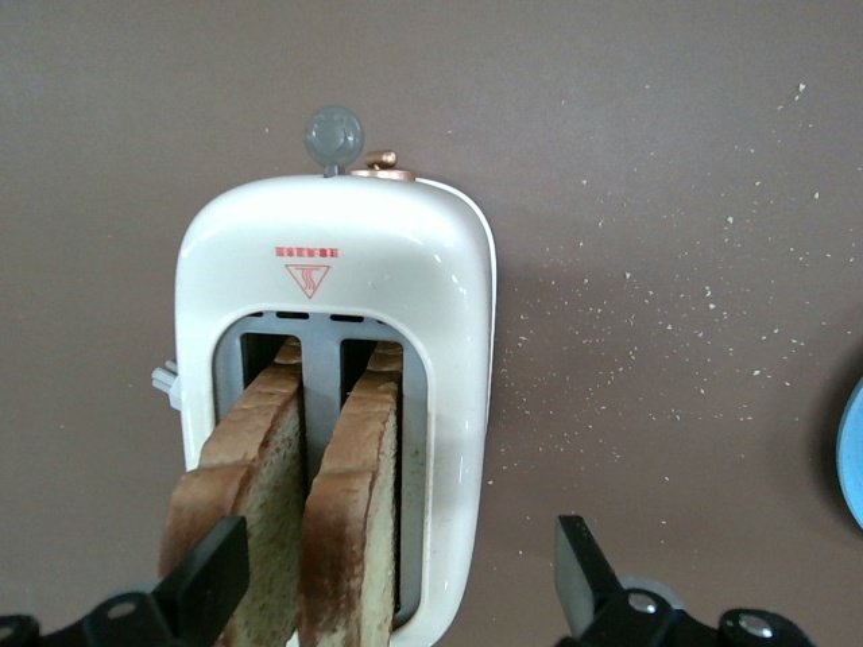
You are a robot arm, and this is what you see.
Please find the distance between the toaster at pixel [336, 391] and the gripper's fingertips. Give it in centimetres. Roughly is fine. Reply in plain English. The toaster at pixel [336, 391] is 7 centimeters away.
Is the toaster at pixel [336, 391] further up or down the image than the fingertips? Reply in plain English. The toaster at pixel [336, 391] is further up in the image.
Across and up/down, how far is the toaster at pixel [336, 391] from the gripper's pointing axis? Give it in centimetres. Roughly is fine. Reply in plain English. Go 3 centimeters left and 3 centimeters up.
